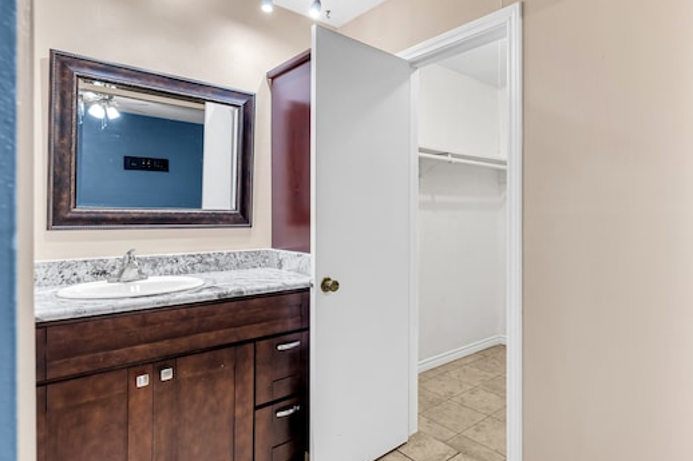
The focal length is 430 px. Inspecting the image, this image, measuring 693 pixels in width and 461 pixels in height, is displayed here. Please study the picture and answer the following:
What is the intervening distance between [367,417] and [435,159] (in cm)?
203

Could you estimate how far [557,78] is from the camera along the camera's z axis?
169 cm

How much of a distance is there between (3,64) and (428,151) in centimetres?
308

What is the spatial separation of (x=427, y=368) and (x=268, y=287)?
6.61 ft

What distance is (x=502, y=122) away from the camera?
4051 millimetres

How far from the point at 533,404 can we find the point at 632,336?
1.67ft

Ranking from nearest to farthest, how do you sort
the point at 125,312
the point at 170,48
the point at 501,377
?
the point at 125,312 < the point at 170,48 < the point at 501,377

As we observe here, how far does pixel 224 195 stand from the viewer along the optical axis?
2442 millimetres

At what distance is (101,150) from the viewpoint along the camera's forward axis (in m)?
2.07

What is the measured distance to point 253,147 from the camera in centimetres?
252

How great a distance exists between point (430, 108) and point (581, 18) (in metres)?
1.78

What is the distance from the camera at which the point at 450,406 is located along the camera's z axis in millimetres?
2773

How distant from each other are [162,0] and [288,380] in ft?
6.42

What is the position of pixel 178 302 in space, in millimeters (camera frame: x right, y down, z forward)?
(-642, 280, 1689)

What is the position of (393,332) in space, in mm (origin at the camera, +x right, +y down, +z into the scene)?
(256, 545, 2265)

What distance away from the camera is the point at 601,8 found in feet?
5.13

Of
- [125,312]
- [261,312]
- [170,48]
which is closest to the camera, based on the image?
[125,312]

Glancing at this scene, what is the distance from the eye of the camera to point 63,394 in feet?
4.84

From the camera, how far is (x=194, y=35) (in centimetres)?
233

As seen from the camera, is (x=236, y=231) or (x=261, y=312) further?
(x=236, y=231)

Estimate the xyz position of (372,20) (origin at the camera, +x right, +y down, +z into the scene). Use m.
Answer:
(0.16, -1.26, 2.63)

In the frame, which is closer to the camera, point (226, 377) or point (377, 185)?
point (226, 377)

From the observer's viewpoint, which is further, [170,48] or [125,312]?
[170,48]
